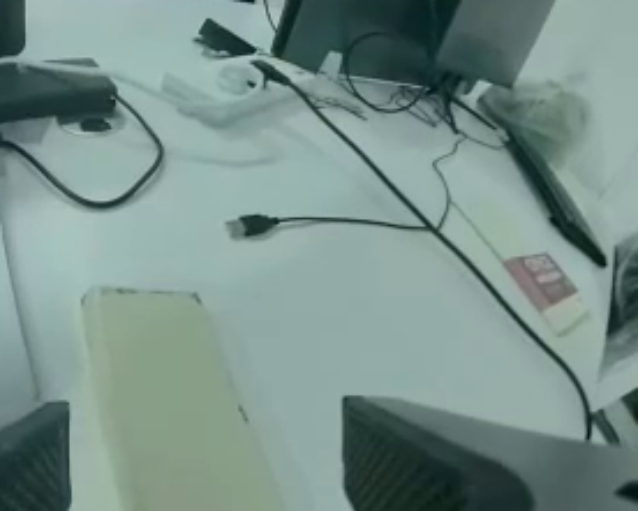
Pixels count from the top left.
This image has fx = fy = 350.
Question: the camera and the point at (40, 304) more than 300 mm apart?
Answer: no

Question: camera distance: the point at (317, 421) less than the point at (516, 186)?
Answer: yes

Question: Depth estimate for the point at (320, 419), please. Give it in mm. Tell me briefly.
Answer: Roughly 191 mm from the viewpoint.

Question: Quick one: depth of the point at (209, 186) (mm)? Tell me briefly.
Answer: The point at (209, 186) sits about 279 mm away.

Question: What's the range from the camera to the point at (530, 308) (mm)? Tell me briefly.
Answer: That's 384 mm.

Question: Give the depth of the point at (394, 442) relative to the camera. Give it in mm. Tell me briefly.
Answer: 76 mm from the camera.

